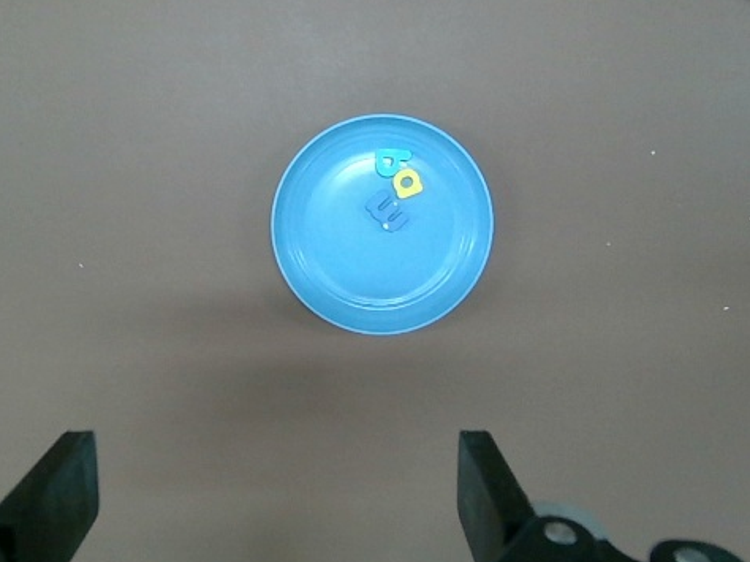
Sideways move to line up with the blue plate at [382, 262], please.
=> Right by 6.8 cm
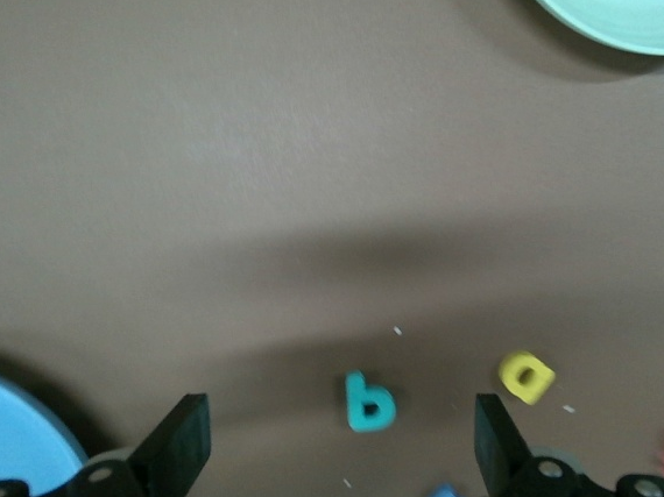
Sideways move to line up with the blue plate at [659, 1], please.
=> Right by 16.4 cm
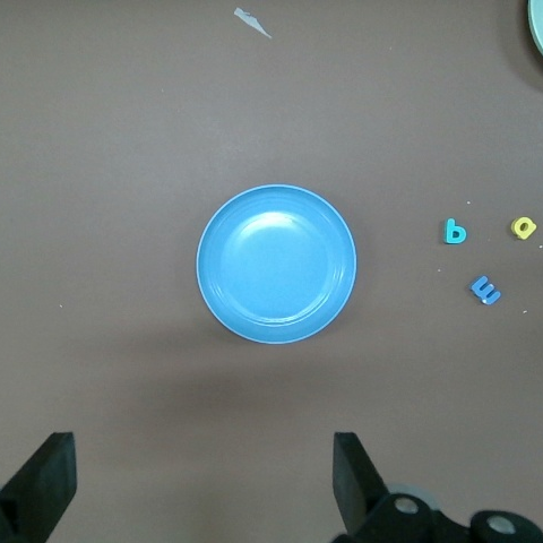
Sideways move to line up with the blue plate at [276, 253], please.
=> Right by 6.4 cm
